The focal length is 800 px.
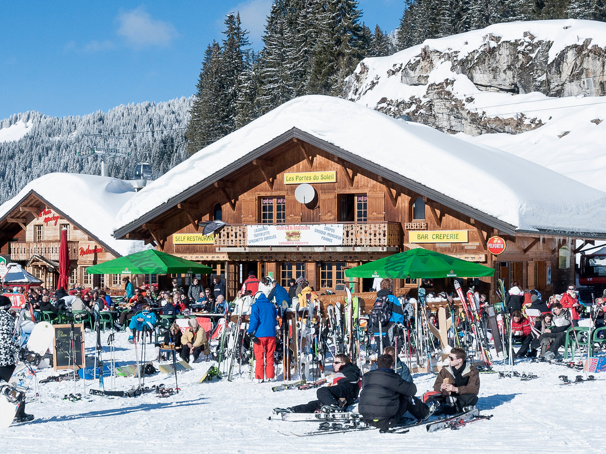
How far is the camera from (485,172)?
932 inches

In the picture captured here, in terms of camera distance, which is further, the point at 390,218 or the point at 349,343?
the point at 390,218

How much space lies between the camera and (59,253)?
29.8 meters

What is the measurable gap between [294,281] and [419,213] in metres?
4.58

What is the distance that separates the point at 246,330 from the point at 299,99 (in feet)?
47.4

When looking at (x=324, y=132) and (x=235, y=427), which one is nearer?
(x=235, y=427)

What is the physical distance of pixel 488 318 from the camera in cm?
1504

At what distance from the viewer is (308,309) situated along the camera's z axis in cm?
1368

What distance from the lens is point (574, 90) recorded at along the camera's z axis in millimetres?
63965

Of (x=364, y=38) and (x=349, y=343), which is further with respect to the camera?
(x=364, y=38)

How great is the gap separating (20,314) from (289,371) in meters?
5.23

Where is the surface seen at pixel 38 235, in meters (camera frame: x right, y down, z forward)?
(-12.44, 0.39, 36.77)

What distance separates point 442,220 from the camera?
24.6m

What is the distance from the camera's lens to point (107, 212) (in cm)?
3456

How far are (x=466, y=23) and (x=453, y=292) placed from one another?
59716mm

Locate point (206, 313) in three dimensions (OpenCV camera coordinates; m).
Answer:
(-1.99, 1.79, 16.33)

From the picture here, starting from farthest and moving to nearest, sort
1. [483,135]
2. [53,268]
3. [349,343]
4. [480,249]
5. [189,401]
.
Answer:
[483,135] → [53,268] → [480,249] → [349,343] → [189,401]

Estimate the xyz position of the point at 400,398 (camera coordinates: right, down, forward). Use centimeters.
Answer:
(107, 188, 884)

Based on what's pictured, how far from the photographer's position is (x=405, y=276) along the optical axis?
57.5ft

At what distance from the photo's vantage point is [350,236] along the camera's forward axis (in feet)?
82.4

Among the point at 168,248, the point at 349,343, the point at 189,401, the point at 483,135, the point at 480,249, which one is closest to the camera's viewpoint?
the point at 189,401

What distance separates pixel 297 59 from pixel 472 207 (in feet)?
167

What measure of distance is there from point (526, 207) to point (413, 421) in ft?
47.8
